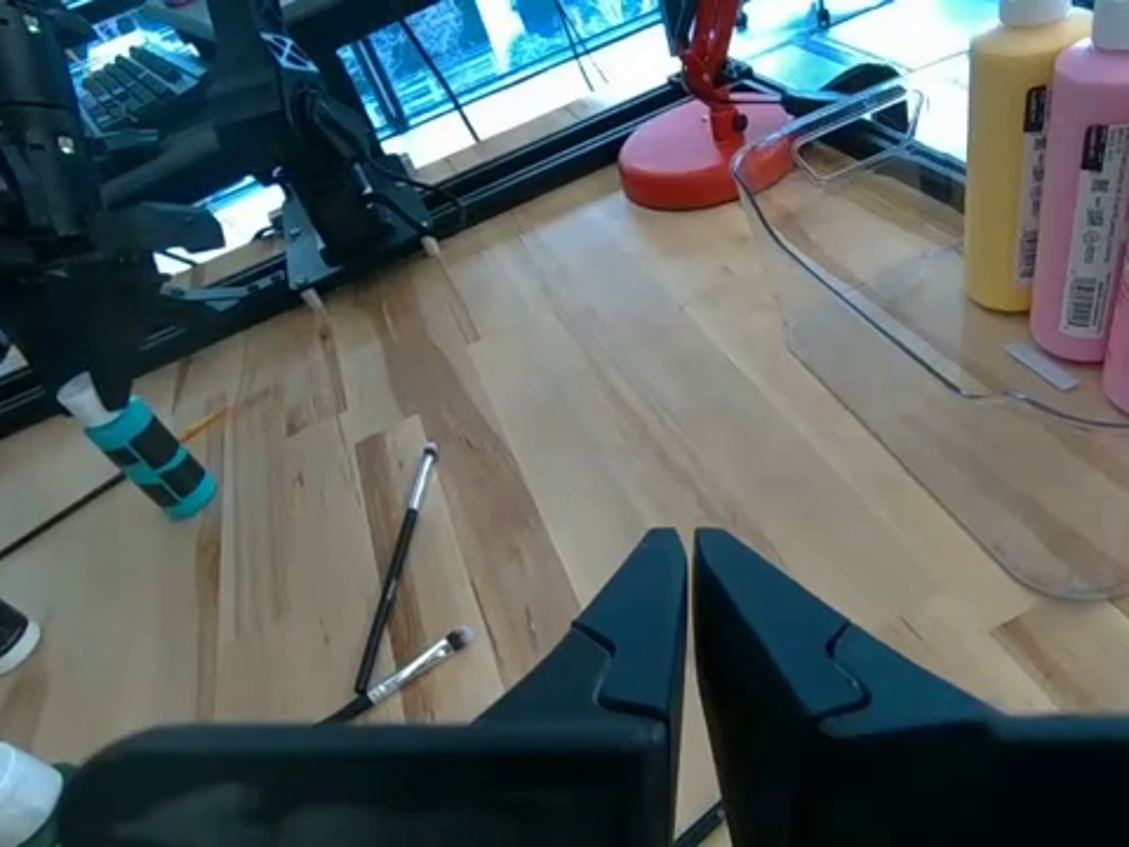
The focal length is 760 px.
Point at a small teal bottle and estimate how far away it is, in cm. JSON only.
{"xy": [130, 436], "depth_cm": 42.7}
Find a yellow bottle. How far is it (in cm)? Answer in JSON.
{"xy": [1014, 50], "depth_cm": 31.4}
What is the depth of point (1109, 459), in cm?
32.3
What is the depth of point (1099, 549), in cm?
29.6
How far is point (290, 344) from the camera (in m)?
0.595
